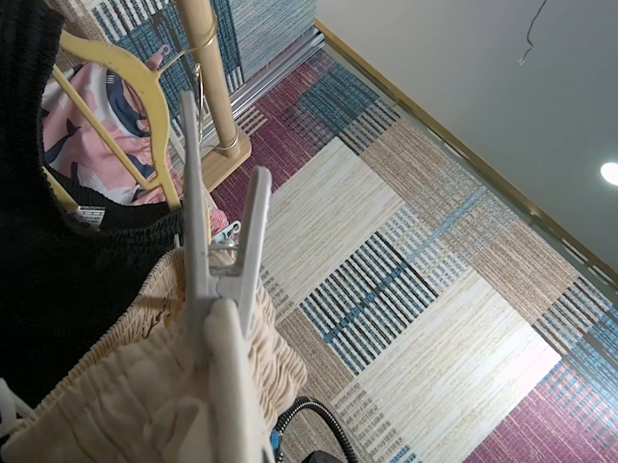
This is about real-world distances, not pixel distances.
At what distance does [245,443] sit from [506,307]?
842 millimetres

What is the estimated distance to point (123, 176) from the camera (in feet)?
1.618

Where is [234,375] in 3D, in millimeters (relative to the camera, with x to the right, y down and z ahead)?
(-15, 26, 84)

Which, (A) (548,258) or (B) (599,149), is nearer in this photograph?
(A) (548,258)

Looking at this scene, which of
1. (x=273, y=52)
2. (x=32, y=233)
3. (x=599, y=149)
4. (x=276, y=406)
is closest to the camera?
(x=276, y=406)

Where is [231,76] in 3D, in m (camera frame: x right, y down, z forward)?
(-0.167, -0.307, 0.843)

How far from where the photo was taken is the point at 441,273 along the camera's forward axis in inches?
33.12

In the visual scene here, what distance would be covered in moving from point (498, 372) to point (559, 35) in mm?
1296

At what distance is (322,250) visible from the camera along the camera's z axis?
84.2 centimetres

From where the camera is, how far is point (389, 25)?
6.975 ft

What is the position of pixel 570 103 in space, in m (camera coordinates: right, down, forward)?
(0.990, -0.476, 1.764)

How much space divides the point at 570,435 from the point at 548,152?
1516 millimetres

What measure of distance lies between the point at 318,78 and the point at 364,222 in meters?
0.321

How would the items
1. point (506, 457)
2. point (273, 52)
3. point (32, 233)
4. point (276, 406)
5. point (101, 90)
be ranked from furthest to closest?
point (273, 52)
point (506, 457)
point (101, 90)
point (32, 233)
point (276, 406)

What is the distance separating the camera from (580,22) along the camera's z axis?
1501 mm

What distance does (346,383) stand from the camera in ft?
2.603

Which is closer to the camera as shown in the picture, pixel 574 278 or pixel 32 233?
pixel 32 233

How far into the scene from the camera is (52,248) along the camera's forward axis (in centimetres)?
32.8

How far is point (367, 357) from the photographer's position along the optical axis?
805mm

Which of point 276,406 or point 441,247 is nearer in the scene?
point 276,406

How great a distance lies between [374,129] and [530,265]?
1.221 ft

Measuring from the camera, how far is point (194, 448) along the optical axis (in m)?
0.076
